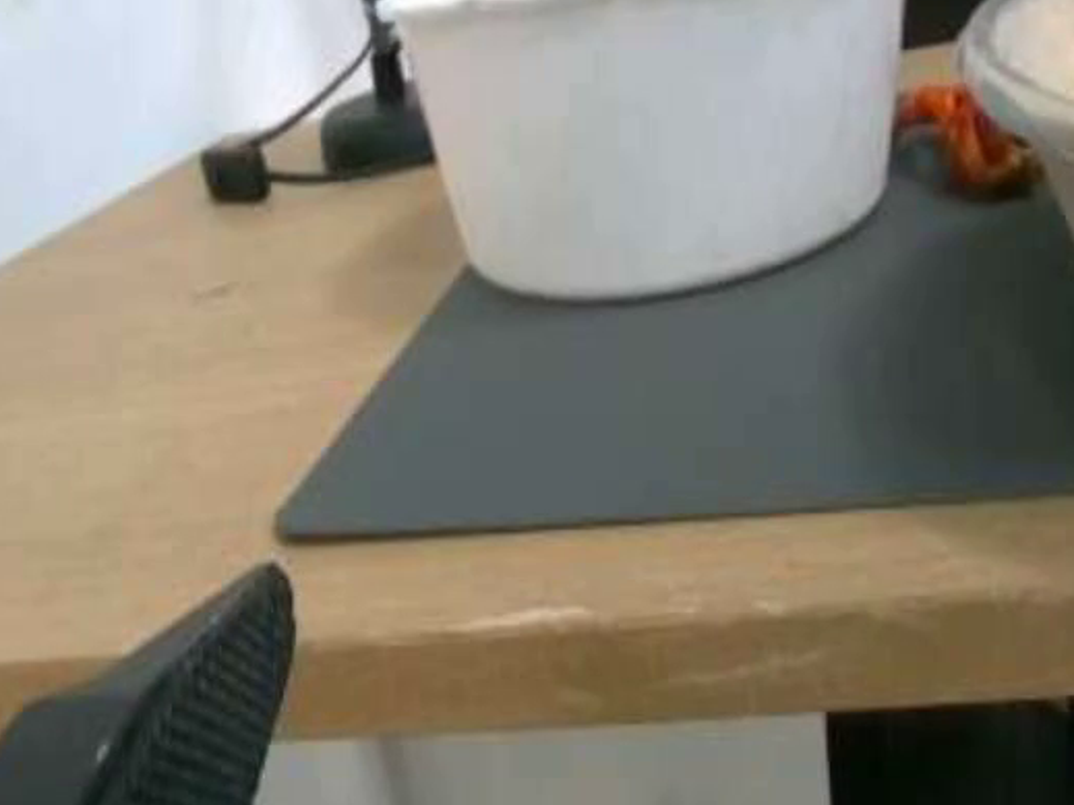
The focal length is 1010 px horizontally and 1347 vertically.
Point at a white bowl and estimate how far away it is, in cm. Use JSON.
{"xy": [657, 98], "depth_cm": 33.6}
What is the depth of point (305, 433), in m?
0.333
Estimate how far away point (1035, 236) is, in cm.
36.1
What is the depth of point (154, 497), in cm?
31.2
